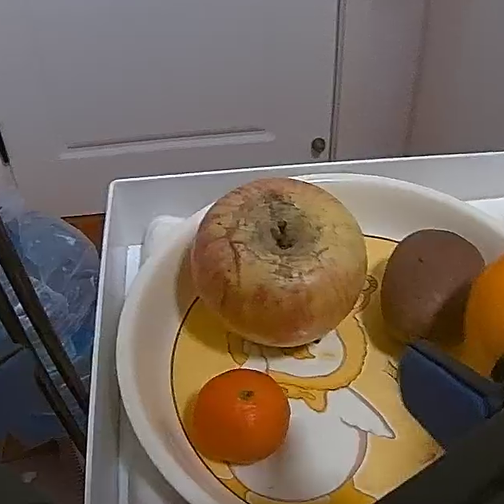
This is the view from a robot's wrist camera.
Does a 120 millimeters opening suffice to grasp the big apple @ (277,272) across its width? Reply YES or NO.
YES

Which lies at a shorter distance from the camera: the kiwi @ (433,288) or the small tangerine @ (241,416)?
the small tangerine

